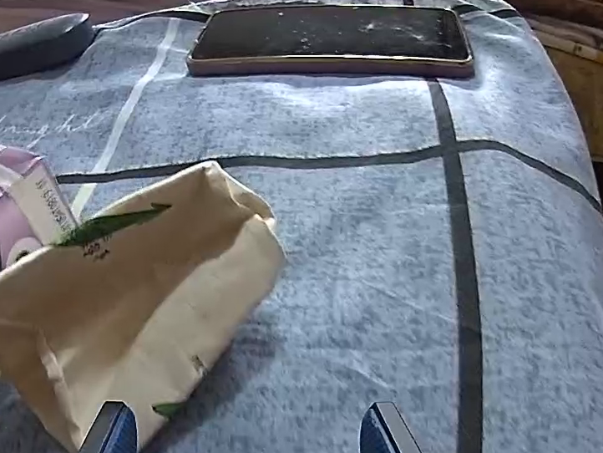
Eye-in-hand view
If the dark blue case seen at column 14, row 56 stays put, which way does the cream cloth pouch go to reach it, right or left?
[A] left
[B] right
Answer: [A] left
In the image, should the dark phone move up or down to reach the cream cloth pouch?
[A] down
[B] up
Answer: [A] down
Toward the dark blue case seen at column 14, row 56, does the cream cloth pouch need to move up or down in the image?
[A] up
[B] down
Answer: [A] up
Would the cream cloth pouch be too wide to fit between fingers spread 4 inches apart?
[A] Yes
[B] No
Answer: [B] No
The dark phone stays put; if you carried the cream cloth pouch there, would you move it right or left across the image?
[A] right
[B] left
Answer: [A] right
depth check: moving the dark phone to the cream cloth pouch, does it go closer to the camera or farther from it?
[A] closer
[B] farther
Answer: [A] closer
